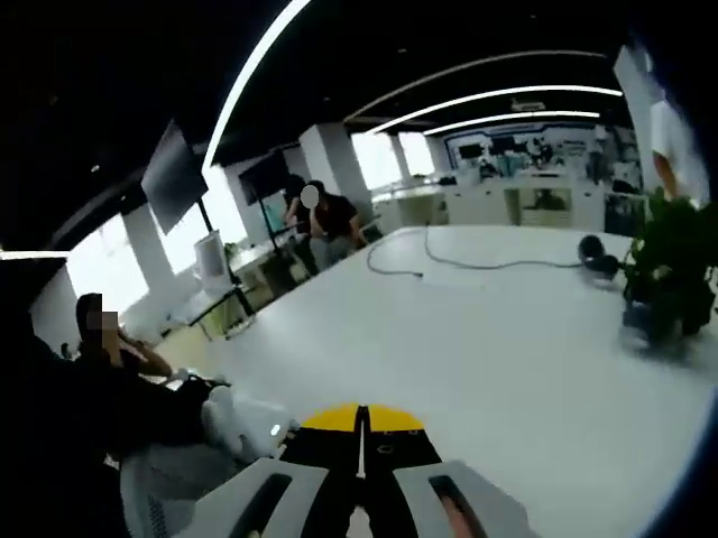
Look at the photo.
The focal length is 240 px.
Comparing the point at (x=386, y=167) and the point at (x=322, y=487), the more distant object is the point at (x=386, y=167).
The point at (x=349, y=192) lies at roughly 3.872 m from the camera.
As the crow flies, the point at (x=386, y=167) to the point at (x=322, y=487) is 5.210 m.
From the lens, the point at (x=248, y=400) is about 0.172 m away.
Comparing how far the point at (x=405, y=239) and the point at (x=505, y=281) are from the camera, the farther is the point at (x=405, y=239).
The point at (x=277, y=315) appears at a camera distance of 0.779 m.
